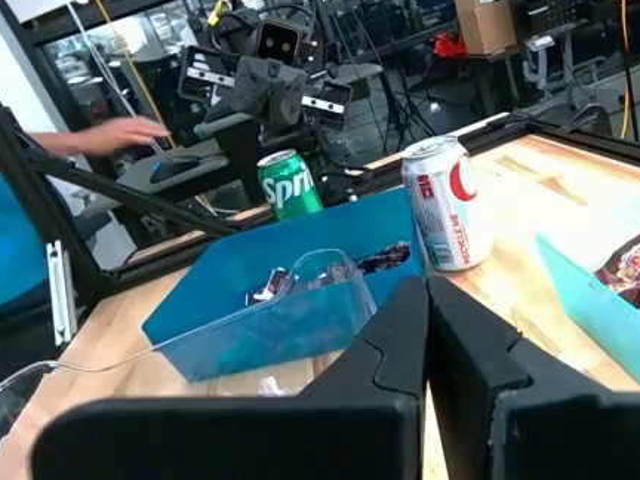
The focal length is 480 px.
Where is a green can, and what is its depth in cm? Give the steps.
Pixel: (288, 184)
Edge pixels: (265, 193), (311, 176)
Size in pixels = sqrt((311 - 265)**2 + (193 - 176)**2) = 49 px
Physical size ~ 6.4 cm
Distance from the camera = focal length * physical size / size in pixels = 480 * 6.4 / 49 = 62.7 cm
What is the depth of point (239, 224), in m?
0.789
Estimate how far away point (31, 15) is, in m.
3.428
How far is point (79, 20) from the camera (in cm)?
343.2
